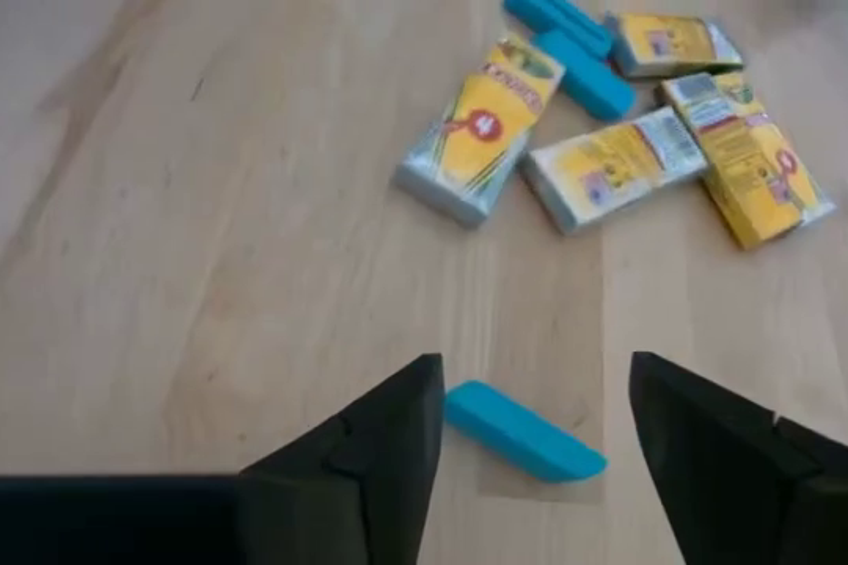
Query: Starting a slow upward pan at the bottom of the picture, which would a viewer see before the other: the yellow crayon pack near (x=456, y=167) or the light-blue eraser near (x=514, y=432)?
Result: the light-blue eraser
Query: Turn the image a quarter turn counterclockwise. Which of the light-blue eraser or the yellow crayon pack would then be further right?
Result: the light-blue eraser
